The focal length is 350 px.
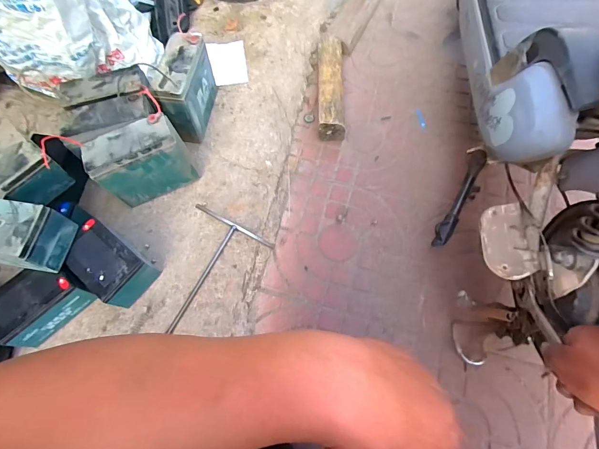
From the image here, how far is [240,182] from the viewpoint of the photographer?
32.12 inches

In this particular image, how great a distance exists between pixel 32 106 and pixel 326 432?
1.155 meters

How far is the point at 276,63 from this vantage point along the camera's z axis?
3.197 feet

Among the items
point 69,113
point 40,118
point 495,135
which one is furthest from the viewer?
point 40,118

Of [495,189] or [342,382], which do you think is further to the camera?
[495,189]

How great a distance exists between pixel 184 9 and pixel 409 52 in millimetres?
693

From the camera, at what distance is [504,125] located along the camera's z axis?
1.880 feet

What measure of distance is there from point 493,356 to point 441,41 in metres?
0.870

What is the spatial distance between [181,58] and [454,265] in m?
0.745

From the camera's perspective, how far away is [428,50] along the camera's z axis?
102.2 cm

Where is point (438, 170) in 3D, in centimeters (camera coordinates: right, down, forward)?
(33.3, -13.1, 85.0)

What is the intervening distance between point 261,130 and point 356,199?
0.296 meters

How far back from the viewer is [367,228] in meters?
0.799

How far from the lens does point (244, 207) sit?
0.787m

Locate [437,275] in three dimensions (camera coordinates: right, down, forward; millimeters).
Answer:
(294, 109, 753)

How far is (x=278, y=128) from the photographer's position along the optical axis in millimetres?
898

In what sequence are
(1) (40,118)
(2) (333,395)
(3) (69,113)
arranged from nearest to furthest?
(2) (333,395) < (3) (69,113) < (1) (40,118)

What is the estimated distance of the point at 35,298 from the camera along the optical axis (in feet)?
2.060

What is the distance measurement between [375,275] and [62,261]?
62.2cm

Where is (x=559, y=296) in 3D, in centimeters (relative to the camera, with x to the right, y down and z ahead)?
(33.6, 9.3, 46.1)

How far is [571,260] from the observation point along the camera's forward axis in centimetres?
42.7

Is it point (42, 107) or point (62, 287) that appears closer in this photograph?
point (62, 287)

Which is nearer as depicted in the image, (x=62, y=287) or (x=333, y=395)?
(x=333, y=395)
